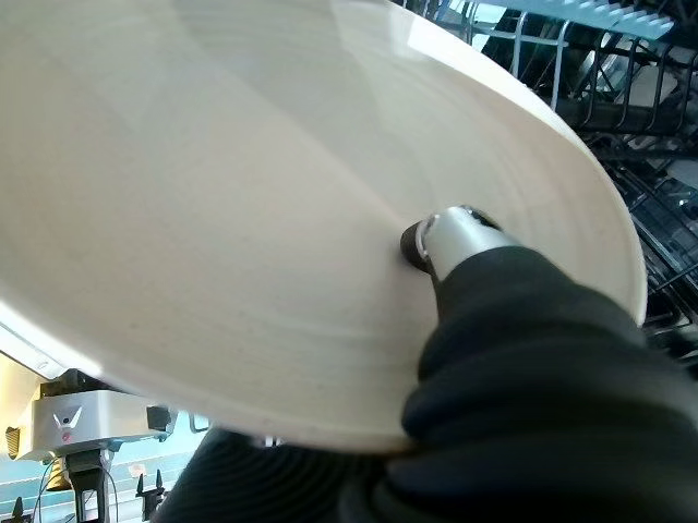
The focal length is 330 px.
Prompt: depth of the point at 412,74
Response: Estimated at 6.2 inches.

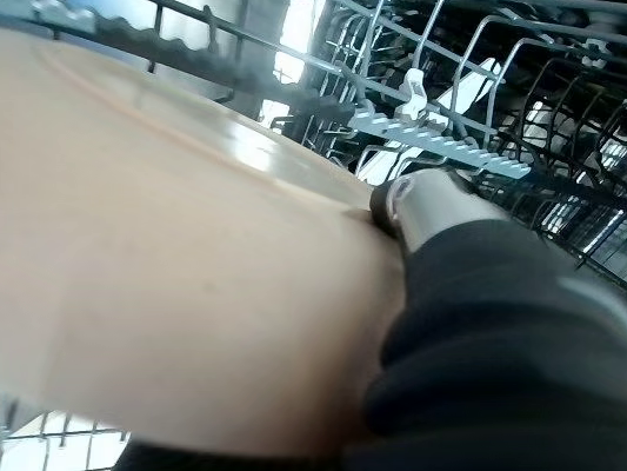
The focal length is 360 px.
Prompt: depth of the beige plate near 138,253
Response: Estimated at 2.8 inches.

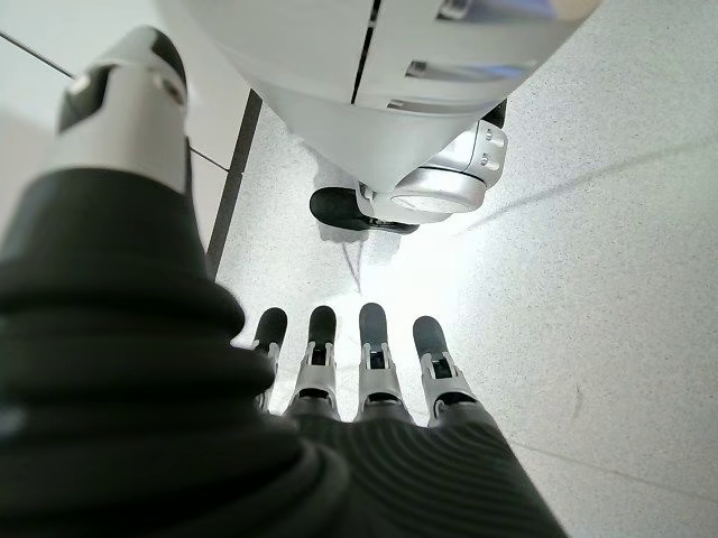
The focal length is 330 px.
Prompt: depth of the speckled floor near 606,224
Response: Estimated at 21.7 inches.

